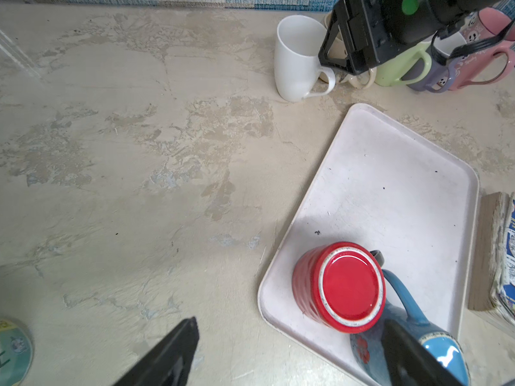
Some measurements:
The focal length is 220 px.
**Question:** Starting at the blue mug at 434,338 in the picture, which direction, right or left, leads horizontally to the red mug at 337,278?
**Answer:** left

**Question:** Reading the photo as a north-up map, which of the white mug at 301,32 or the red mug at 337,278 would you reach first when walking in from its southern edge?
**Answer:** the red mug

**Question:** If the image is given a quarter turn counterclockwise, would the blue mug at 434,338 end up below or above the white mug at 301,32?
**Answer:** above

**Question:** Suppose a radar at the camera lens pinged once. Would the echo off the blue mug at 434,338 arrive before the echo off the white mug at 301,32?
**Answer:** yes

